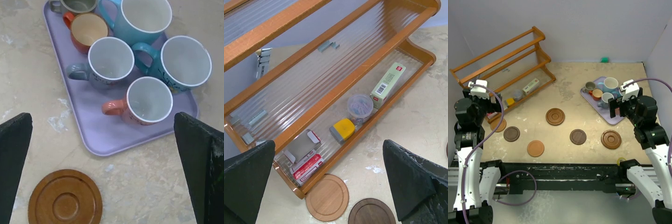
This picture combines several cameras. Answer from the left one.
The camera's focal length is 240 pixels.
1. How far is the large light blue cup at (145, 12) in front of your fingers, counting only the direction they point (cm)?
Approx. 27.7 centimeters.
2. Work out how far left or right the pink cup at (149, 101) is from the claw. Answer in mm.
Estimate: 75 millimeters to the right.
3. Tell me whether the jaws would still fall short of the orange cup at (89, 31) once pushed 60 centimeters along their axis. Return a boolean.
False
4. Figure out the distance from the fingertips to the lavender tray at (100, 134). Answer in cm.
I'd put it at 25.8 centimeters.
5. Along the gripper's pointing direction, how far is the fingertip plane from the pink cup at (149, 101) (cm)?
15.1 centimeters along the approach axis.
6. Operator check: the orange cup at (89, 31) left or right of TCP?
I'm going with left.
